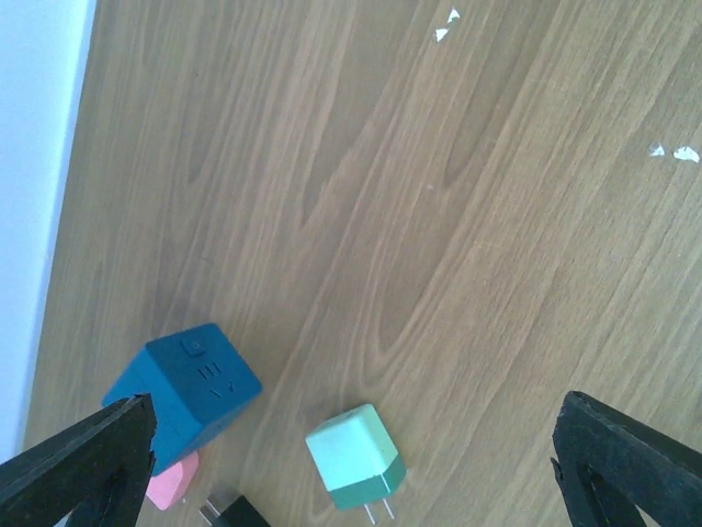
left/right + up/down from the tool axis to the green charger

Right 0.3 cm and down 11.9 cm.

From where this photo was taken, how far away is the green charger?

23.0 cm.

